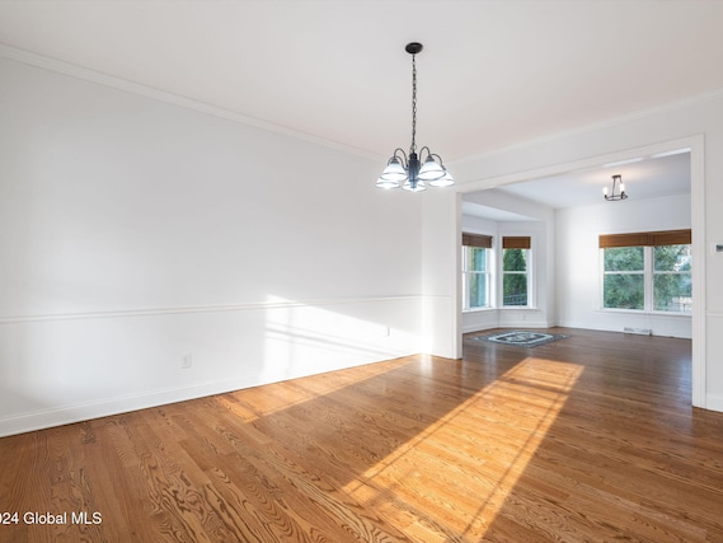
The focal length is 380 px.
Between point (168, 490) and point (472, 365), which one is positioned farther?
point (472, 365)

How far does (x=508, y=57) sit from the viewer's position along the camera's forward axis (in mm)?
2815

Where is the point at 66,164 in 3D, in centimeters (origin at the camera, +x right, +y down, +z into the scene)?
(-229, -83, 310)

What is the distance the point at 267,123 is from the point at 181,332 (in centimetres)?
229

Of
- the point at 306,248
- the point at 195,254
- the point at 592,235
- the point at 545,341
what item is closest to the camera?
the point at 195,254

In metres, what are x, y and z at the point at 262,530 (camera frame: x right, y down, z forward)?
(-0.45, 1.18, 1.77)

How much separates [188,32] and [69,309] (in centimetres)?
225

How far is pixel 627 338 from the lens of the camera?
6997 millimetres

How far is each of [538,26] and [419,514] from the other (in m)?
2.99

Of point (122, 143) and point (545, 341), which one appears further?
point (545, 341)

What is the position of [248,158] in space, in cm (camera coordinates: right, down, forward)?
(-116, -117, 404)

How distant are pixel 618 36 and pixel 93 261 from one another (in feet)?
13.9

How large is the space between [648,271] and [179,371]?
28.2 ft

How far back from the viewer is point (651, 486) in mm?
2045

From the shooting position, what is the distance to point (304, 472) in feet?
7.49

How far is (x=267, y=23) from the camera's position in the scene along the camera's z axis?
2.54 m

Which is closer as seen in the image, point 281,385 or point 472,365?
point 281,385

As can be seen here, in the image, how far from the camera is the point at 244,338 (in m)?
3.97

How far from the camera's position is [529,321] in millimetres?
8580

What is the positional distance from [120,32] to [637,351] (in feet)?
24.0

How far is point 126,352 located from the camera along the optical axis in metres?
3.32

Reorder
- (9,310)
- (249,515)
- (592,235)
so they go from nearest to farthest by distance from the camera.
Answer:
(249,515) < (9,310) < (592,235)

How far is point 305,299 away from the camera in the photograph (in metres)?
4.42
